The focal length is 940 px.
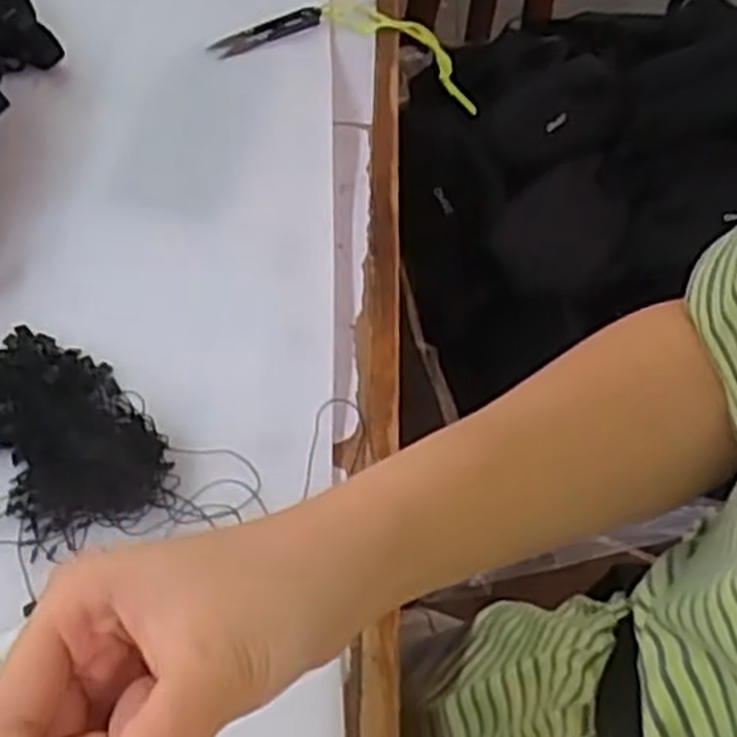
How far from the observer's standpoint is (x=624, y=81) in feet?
2.87

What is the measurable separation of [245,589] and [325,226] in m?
0.36

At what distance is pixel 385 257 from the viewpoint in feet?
1.90

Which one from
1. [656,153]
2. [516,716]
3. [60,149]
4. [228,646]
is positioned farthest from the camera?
[656,153]

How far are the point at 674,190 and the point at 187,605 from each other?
773mm

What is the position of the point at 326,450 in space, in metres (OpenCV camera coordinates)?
(-0.022, 0.041, 0.480)

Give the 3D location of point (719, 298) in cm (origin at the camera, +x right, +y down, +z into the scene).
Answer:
(13.2, -2.7, 36.9)

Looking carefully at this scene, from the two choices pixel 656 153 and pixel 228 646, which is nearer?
pixel 228 646

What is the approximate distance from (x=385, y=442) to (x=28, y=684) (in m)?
0.28

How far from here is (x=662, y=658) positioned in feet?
1.12

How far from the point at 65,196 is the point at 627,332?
1.118 feet

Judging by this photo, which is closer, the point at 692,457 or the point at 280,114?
the point at 692,457

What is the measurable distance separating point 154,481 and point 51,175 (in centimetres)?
22.9

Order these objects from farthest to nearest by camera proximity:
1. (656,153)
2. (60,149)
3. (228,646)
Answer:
(656,153) → (60,149) → (228,646)

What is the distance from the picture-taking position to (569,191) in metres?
0.87

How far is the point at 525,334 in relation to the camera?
2.683 ft

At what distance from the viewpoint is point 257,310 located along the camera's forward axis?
1.771 ft

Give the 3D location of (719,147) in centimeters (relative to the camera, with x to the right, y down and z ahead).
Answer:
(33.4, -21.4, 92.0)

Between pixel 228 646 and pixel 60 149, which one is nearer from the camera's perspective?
pixel 228 646

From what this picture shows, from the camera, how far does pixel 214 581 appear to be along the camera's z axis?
0.25 m

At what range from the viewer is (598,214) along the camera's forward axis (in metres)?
0.87

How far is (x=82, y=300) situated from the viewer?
1.696 ft

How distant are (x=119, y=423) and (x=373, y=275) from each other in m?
0.19
